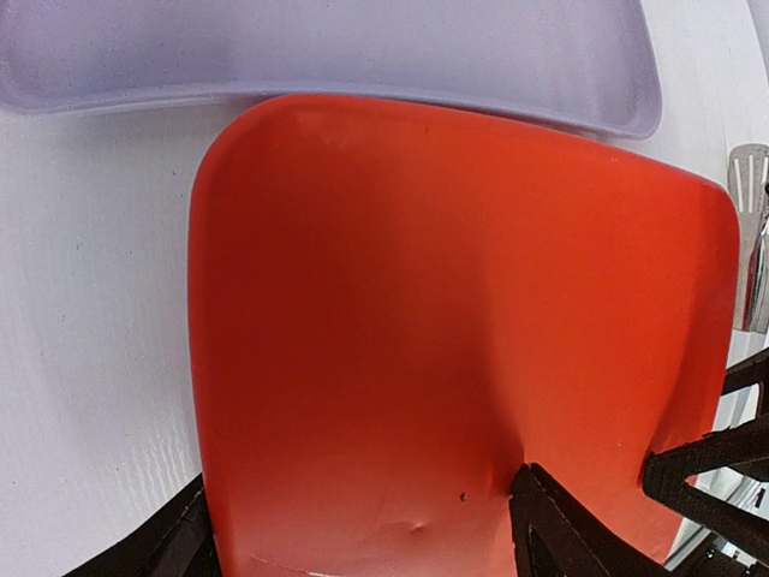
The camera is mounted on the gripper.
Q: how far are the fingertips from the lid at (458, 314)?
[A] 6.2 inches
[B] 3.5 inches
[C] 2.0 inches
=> [C] 2.0 inches
